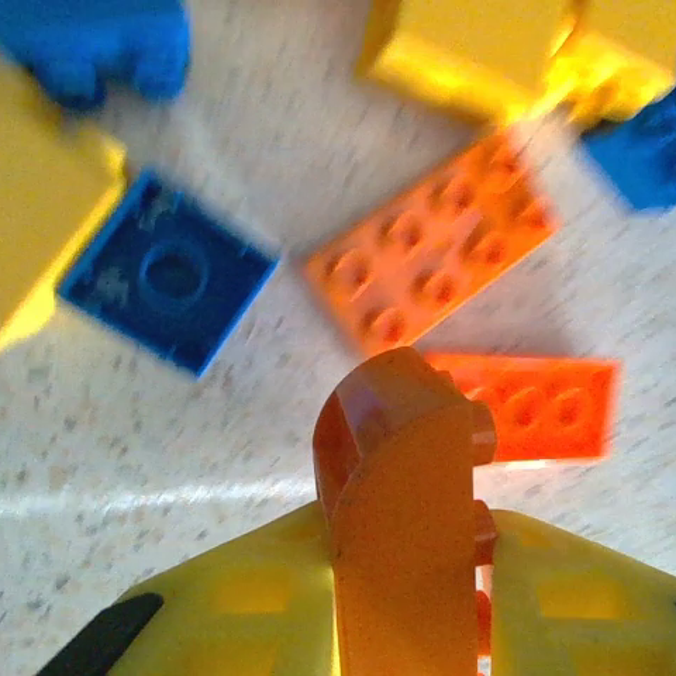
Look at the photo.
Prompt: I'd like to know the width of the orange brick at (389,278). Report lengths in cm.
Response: 3.0 centimetres

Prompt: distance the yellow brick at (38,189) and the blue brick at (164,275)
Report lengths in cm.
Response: 2.7 centimetres

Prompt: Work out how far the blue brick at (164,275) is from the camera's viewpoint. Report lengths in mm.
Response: 113 millimetres

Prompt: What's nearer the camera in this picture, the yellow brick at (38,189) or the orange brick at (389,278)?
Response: the yellow brick

